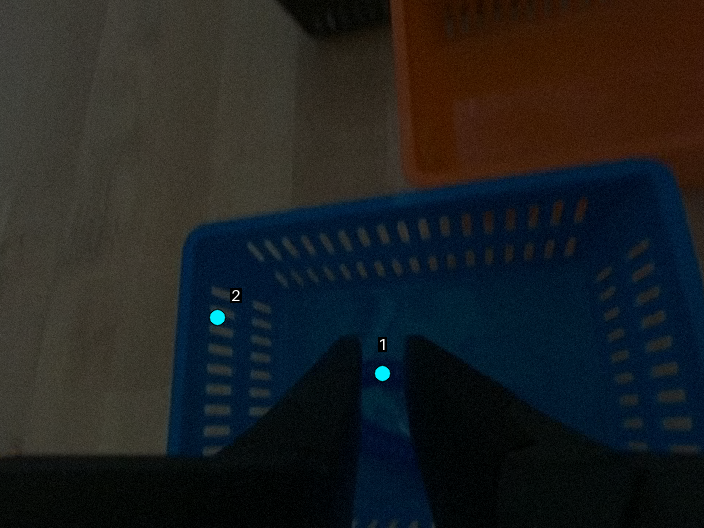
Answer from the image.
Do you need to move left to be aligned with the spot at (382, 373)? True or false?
false

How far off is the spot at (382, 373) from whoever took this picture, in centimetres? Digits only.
19.2

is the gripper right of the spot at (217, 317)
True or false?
true

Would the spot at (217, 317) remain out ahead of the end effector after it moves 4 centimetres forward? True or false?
true

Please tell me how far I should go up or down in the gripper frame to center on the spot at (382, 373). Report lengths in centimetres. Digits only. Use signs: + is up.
-5.0

